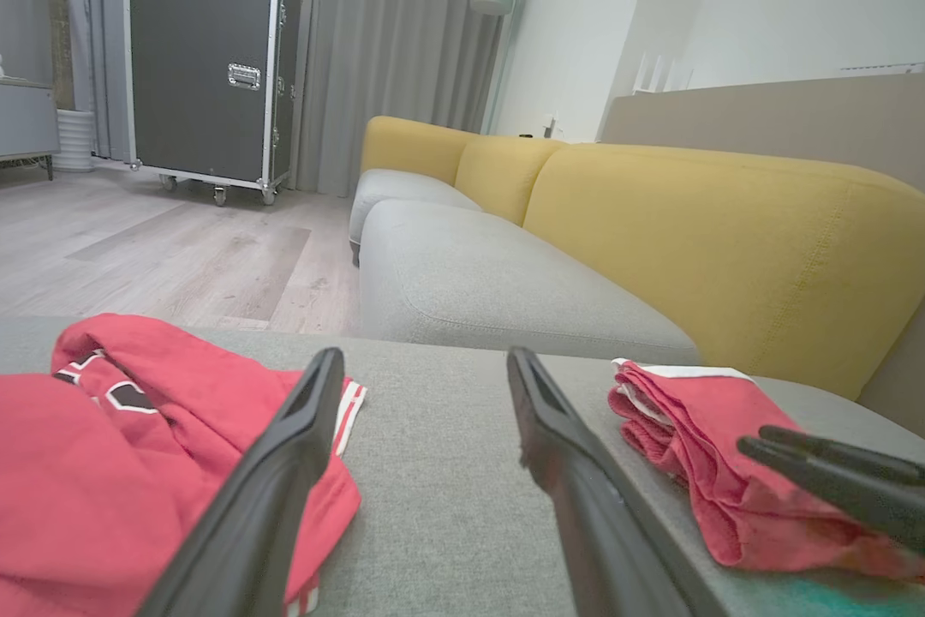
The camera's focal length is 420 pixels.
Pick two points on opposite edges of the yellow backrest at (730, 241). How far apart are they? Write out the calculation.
Real size ≈ 40.5 cm
Edges: (703, 357), (751, 155)
Size in pixels = √((751 - 703)² + (357 - 155)²) = 208 px
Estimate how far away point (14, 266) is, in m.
1.22
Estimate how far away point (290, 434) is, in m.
0.08
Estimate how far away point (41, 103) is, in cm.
200.8
